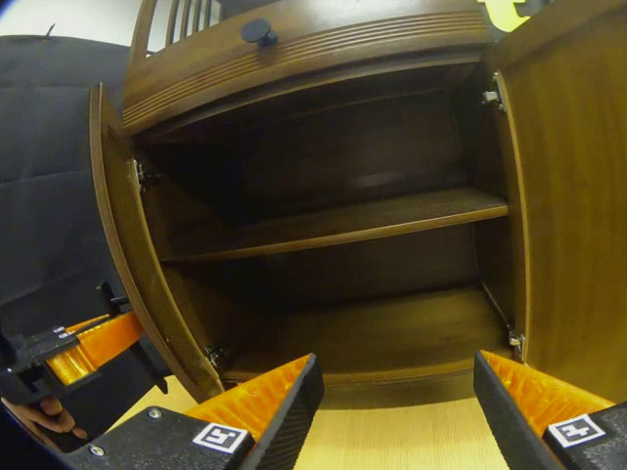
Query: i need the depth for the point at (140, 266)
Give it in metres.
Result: approx. 0.438 m
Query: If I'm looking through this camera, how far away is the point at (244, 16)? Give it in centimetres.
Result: approx. 33.9 cm
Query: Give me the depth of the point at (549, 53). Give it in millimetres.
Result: approx. 161 mm
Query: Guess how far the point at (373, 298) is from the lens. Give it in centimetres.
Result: approx. 78.6 cm
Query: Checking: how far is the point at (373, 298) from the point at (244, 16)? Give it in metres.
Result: approx. 0.747 m
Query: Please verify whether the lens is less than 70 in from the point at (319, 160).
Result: yes
